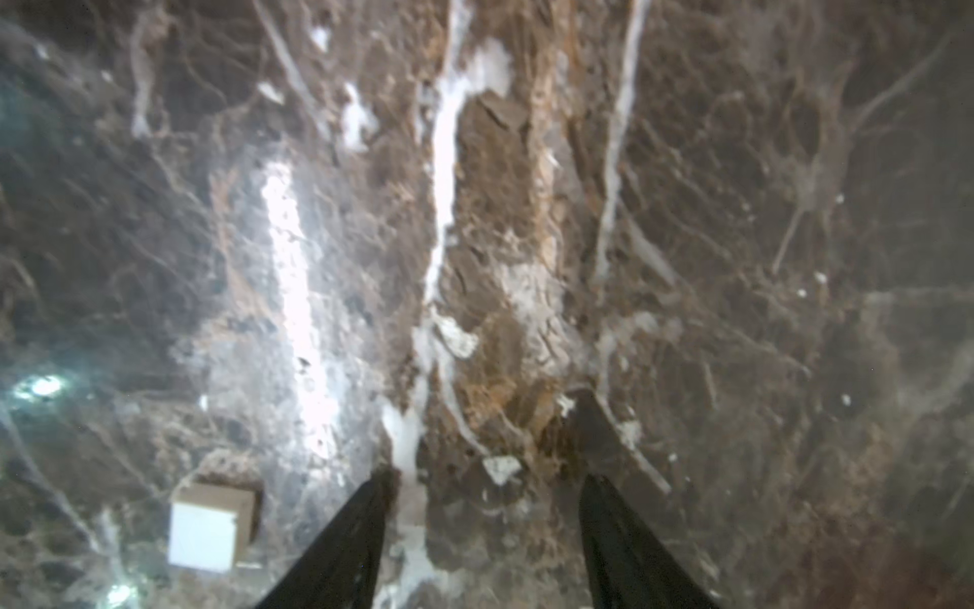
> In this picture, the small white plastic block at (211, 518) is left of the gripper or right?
left
